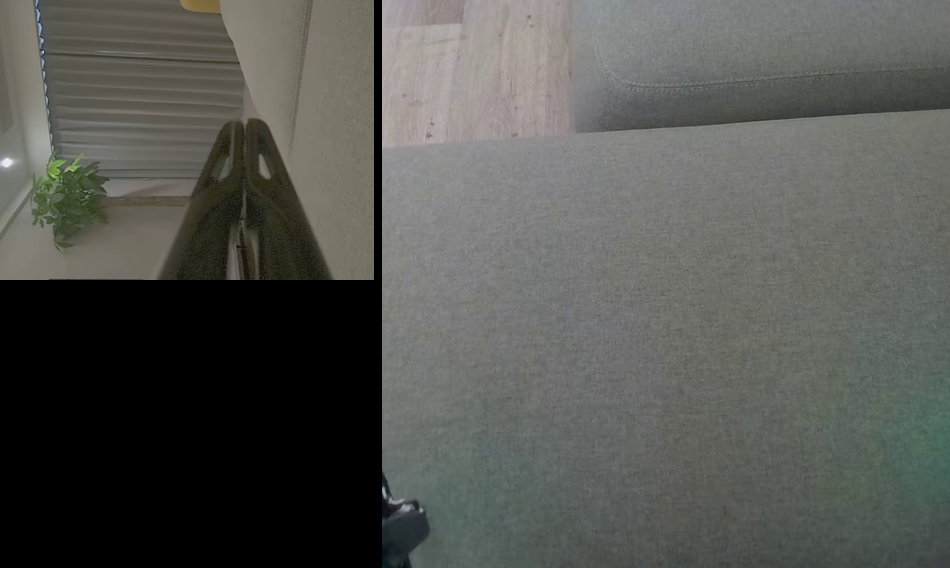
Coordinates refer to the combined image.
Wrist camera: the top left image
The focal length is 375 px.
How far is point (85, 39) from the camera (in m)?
3.74
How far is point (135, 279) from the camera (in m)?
2.91
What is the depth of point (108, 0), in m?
3.62
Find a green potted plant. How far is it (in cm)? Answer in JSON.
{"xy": [68, 198], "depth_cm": 341.2}
